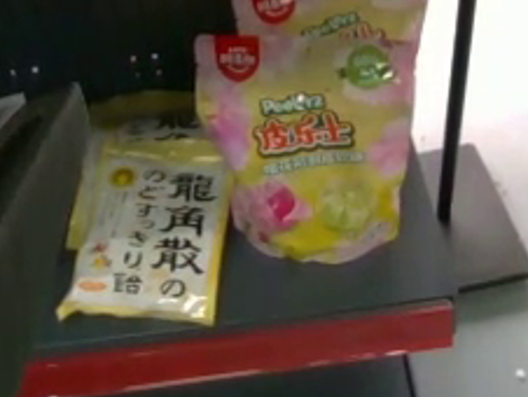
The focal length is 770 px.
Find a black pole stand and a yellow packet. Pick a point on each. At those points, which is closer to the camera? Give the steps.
Black pole stand: pixel (494, 262), depth ~ 125.7 cm
Yellow packet: pixel (302, 99), depth ~ 59.6 cm
Depths: 59.6 < 125.7
Closer: yellow packet
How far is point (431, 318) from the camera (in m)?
0.658
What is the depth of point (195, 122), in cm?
78.3
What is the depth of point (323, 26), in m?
0.655
